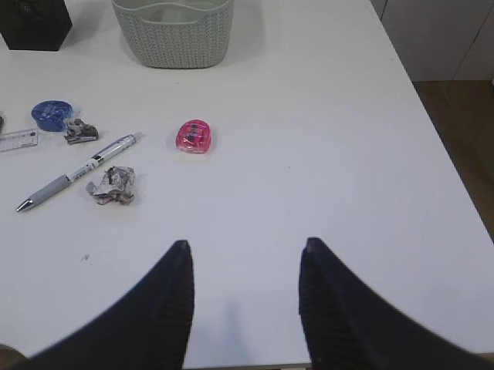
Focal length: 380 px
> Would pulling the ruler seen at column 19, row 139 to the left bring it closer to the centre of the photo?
no
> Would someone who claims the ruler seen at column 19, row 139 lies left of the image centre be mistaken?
no
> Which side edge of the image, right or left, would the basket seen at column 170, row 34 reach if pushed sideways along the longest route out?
right
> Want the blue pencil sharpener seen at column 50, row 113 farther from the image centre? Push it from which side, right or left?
right
